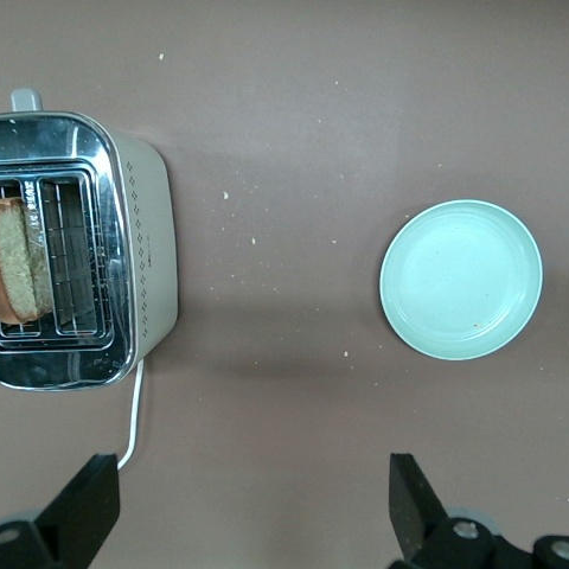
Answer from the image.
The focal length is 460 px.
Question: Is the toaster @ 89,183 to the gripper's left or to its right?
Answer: Left, judging by the image.

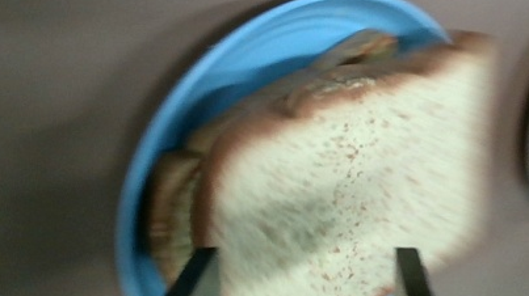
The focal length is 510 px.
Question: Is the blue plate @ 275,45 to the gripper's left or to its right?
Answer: Left, judging by the image.

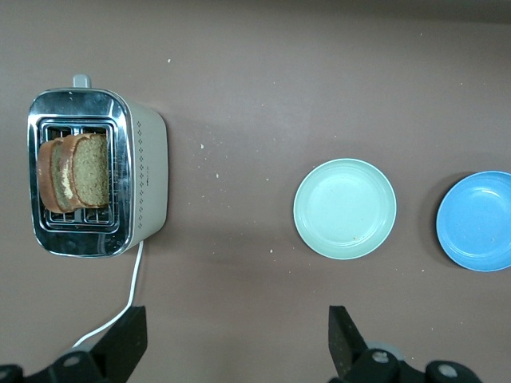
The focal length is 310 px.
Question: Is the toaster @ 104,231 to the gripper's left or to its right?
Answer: Left, judging by the image.

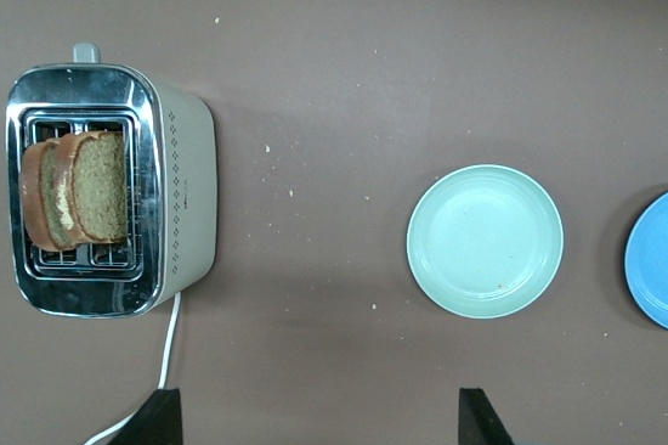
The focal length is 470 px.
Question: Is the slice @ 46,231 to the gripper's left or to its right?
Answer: Left, judging by the image.

